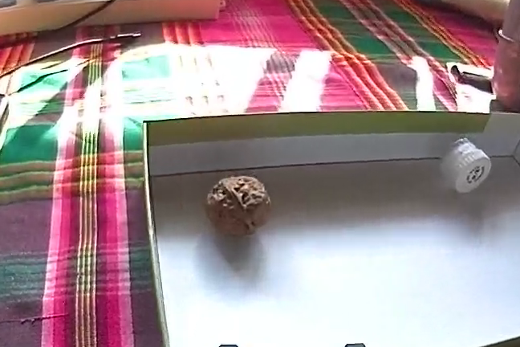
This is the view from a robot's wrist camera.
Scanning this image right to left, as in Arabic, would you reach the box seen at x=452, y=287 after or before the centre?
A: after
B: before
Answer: B
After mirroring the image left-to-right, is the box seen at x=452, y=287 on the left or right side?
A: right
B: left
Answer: B
